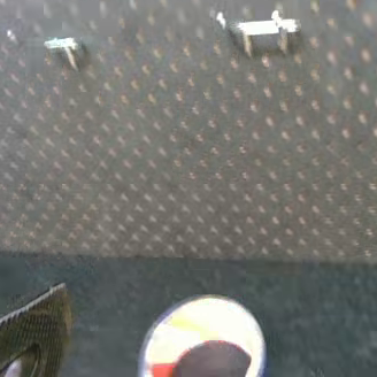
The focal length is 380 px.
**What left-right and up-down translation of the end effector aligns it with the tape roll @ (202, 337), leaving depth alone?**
Before approaching the tape roll @ (202, 337), the arm must first move 3.8cm to the left and 19.9cm down.

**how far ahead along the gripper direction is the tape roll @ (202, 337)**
The forward distance from the fingertips along the gripper's axis to the tape roll @ (202, 337) is 14.1cm.

